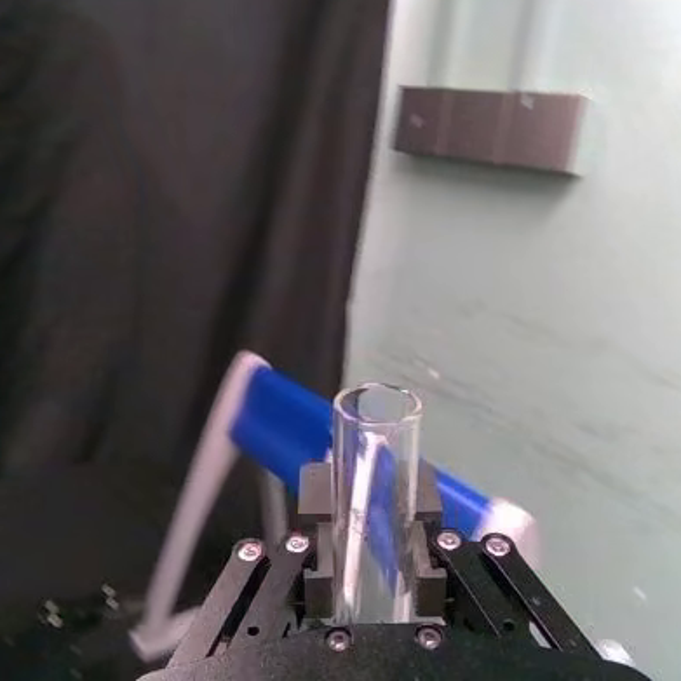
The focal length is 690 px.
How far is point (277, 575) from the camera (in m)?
0.128
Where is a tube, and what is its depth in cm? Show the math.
Location: (375, 445)
Endpoints: (335, 503), (415, 503)
Apparent size = 415 - 335 = 80 px
Real size ≈ 1.6 cm
Depth = focal length × real size / apparent size = 690 × 1.6 / 80 = 13.8 cm
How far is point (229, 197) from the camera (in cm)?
90.5
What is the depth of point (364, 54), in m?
0.918
